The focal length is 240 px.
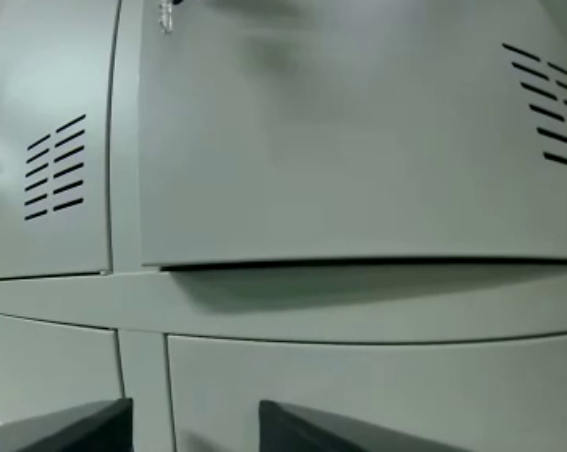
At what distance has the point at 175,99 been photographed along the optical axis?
0.304ft

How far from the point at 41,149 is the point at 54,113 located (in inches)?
1.06

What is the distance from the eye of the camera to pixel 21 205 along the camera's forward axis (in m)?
0.111

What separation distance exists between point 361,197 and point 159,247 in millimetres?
75

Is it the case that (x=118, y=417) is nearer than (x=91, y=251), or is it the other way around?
(x=118, y=417)

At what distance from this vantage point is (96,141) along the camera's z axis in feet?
0.365

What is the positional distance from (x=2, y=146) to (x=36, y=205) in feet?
0.313

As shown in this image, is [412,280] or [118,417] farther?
[412,280]

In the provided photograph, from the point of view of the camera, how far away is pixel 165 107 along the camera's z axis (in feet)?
0.303

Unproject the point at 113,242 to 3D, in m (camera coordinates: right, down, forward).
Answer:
(-0.083, 0.005, 0.102)

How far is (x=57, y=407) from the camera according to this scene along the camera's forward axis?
0.292 ft

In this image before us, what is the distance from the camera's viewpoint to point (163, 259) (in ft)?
0.279

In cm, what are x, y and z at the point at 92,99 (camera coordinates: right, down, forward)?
(-10.6, -8.6, 11.6)

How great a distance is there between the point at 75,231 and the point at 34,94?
0.138m

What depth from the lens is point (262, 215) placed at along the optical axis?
86 millimetres

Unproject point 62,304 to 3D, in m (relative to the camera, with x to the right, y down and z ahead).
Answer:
(-0.129, 0.042, 0.099)

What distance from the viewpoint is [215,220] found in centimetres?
8.6

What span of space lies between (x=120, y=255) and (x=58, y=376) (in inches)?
4.14

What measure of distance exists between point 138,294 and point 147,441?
0.088 metres

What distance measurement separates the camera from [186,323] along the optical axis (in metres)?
0.095

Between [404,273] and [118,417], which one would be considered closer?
[118,417]
